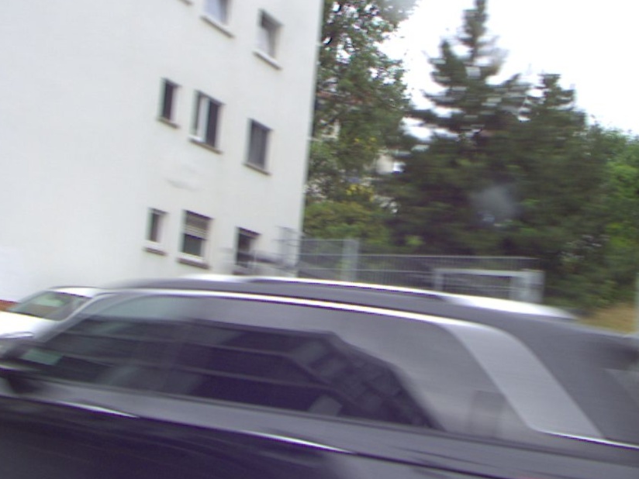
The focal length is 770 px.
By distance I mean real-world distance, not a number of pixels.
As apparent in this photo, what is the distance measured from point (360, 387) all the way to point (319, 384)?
176 millimetres

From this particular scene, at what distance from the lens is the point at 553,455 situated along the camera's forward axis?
2327mm

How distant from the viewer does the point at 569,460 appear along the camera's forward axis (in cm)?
224

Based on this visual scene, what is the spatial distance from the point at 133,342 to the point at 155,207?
1328 cm

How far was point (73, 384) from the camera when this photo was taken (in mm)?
3327

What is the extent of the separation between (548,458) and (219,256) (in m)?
17.3

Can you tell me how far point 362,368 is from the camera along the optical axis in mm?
2743

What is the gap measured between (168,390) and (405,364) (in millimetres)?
1031

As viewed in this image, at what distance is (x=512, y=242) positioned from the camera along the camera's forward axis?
13397 mm

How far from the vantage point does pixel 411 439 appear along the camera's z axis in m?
2.57

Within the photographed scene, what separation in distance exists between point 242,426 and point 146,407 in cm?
44

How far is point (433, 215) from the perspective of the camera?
12248 mm

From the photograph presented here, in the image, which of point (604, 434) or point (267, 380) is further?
point (267, 380)

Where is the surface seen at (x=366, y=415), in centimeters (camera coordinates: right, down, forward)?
(17, 60, 267)

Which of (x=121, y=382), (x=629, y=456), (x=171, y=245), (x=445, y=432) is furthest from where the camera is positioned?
(x=171, y=245)

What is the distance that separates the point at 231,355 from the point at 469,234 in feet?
32.6

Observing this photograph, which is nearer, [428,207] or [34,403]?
[34,403]

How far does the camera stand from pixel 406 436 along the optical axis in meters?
2.58

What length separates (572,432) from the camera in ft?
7.88

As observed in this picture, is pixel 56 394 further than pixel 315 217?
No

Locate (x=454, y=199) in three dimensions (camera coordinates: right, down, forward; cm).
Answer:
(237, -63, 1366)

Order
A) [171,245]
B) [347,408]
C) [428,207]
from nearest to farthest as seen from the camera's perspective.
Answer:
[347,408] → [428,207] → [171,245]

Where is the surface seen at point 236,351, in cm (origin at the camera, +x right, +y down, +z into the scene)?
(-34, 44, 306)
